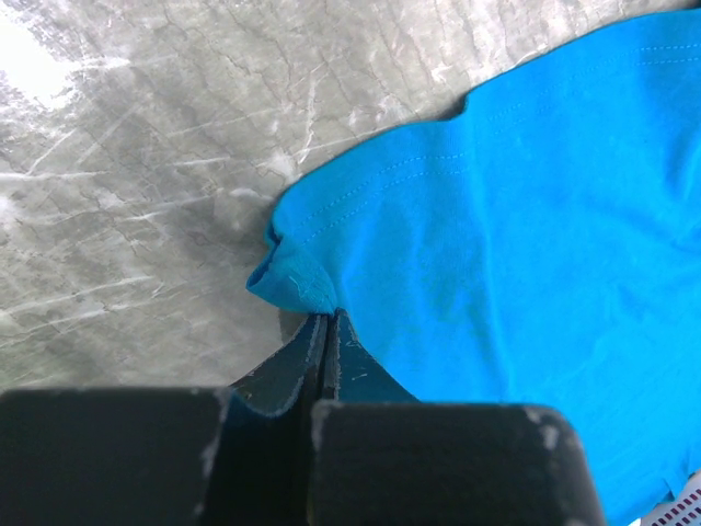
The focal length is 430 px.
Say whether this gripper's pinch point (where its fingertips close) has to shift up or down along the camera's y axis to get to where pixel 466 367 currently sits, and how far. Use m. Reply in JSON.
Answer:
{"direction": "down", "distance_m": 0.038}

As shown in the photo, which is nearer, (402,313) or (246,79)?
(246,79)

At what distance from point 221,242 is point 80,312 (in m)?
0.051

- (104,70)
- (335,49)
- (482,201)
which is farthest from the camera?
(482,201)

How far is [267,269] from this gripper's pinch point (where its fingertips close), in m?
0.029

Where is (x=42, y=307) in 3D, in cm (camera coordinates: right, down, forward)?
(-9.7, 1.3, 13.4)

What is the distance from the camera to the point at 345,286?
177mm

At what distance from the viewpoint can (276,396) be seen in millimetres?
75

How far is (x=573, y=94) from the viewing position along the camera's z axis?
0.577 feet

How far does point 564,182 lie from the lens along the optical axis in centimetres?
19.8

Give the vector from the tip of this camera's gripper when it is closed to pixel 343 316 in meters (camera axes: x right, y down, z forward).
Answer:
(0.004, -0.002, -0.016)

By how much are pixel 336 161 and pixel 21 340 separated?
11.9 centimetres

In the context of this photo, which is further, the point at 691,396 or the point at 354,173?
the point at 691,396

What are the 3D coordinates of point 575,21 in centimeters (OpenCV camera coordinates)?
(8.5, -9.2, 15.9)

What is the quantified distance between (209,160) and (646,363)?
35.5 cm

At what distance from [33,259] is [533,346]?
0.246 meters

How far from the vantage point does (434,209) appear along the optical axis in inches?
6.88

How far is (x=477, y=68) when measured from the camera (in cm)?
15.3

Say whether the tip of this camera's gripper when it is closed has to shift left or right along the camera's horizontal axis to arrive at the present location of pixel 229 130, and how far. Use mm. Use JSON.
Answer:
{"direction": "left", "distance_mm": 31}

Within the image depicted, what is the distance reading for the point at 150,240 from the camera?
138 mm

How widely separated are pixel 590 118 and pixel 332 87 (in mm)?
122

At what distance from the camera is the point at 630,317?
0.927ft

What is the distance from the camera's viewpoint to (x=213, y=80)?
12.2 centimetres

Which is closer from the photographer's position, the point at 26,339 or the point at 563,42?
the point at 26,339

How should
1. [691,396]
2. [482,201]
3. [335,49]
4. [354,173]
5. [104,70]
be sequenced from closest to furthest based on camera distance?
[104,70] < [335,49] < [354,173] < [482,201] < [691,396]

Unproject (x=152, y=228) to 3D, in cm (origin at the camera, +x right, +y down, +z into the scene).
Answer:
(-6.2, -1.2, 13.6)

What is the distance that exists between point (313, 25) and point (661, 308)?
299 mm
